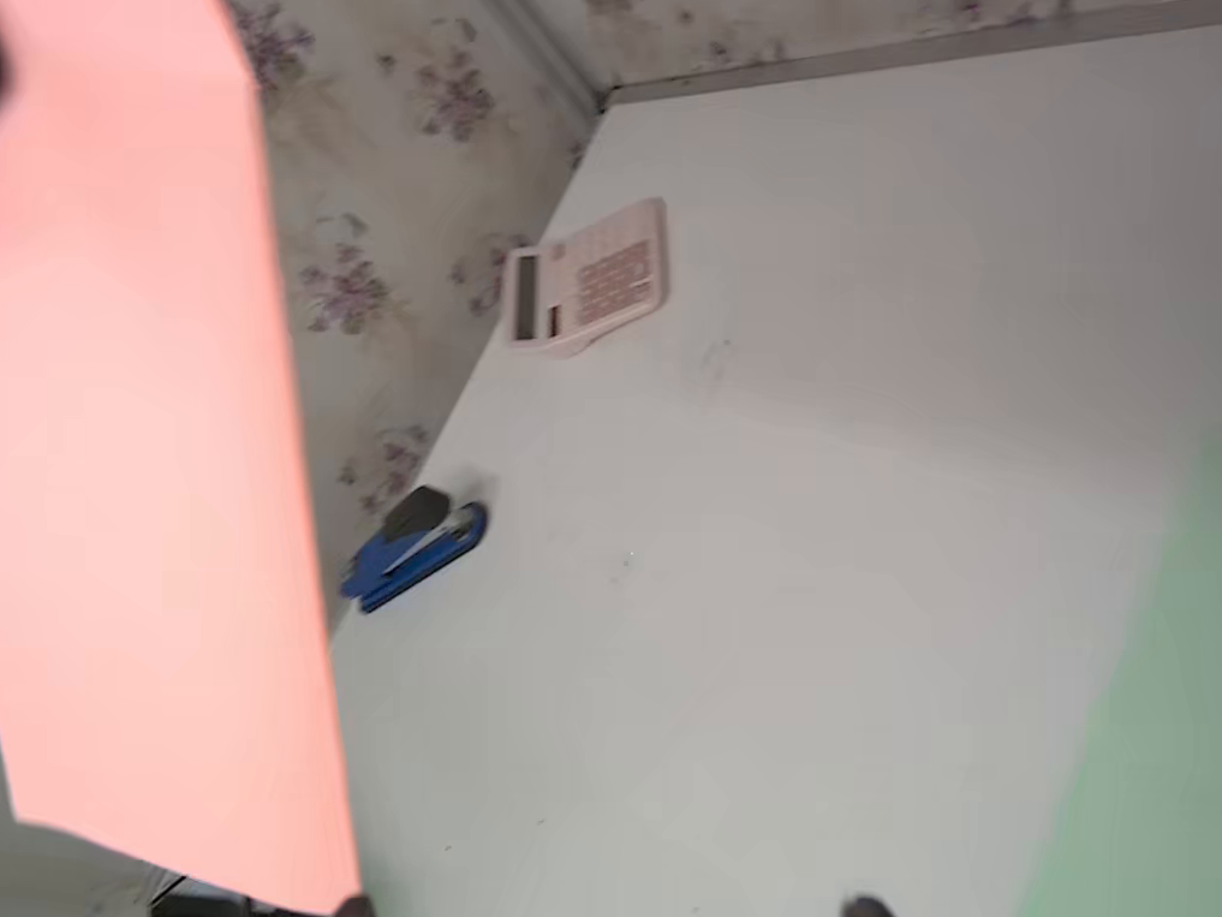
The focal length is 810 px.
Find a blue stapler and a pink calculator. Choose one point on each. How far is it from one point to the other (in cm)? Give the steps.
Blue stapler: at (421, 536), depth: about 66.9 cm
Pink calculator: at (589, 281), depth: about 69.6 cm
Offset in the image plane: about 24.5 cm
Depth offset = 69.6 - 66.9 = 2.7 cm
Straight-line distance = sqrt(offset in the image plane^2 + depth offset^2) = sqrt(24.5^2 + 2.7^2) = 24.6 cm
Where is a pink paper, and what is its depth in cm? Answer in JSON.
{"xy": [76, 277], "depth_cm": 15.8}
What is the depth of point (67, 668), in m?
0.190
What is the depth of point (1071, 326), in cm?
43.6
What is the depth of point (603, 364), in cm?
66.6
